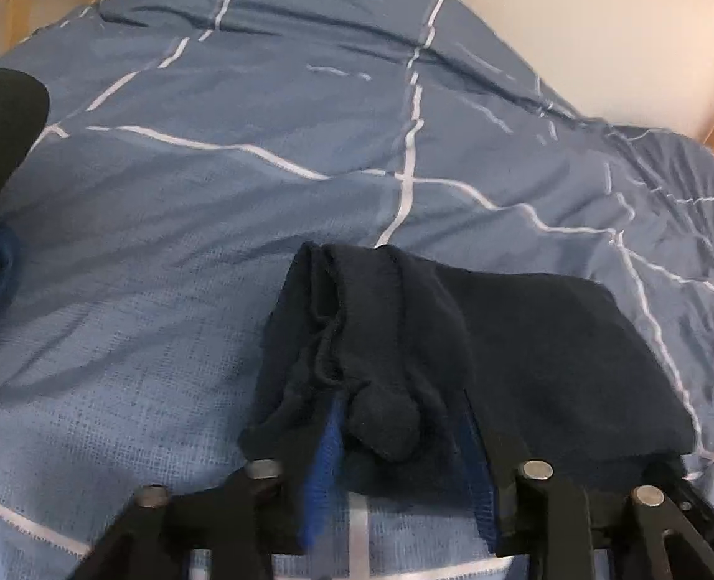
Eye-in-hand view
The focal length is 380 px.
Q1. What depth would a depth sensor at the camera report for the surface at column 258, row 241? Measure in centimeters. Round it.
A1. 23 centimeters

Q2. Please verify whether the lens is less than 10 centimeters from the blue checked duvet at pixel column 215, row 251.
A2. No

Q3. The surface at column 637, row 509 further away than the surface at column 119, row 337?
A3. No

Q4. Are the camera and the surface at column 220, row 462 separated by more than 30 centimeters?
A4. No

